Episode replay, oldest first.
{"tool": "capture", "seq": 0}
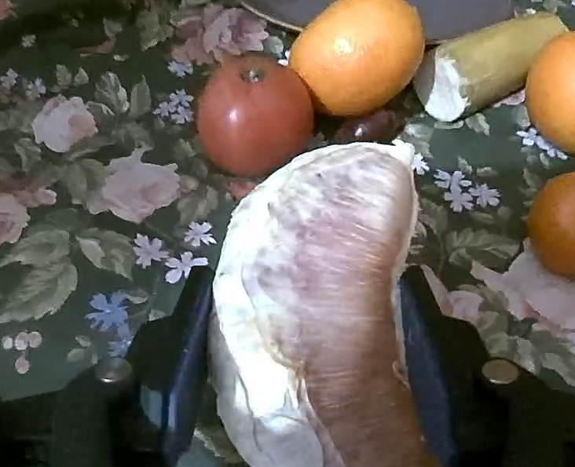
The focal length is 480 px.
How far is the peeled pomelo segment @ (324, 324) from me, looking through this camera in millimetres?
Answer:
102 mm from the camera.
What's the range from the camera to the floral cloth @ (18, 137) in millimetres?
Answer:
Approximately 217 mm.
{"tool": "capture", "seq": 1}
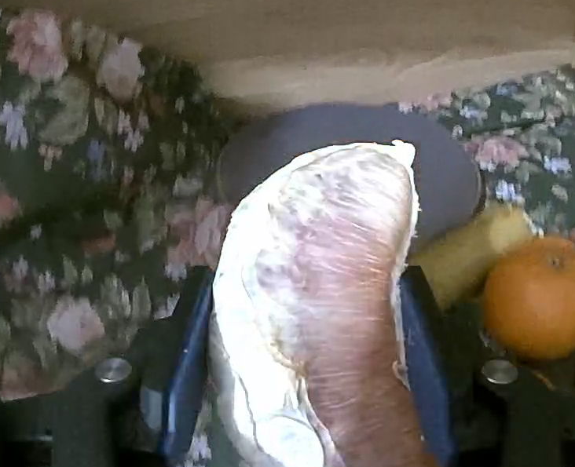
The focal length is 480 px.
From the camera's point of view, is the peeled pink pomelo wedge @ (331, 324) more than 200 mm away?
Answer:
No.
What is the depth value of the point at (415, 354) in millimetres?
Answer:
Estimated at 96 mm.
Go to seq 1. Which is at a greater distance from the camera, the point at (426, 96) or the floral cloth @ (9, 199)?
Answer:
The more distant is the point at (426, 96).
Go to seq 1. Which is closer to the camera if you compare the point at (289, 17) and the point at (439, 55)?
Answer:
I'd say the point at (289, 17).
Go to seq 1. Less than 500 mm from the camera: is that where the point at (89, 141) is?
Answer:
Yes.
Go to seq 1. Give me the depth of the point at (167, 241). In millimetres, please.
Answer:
About 317 mm from the camera.
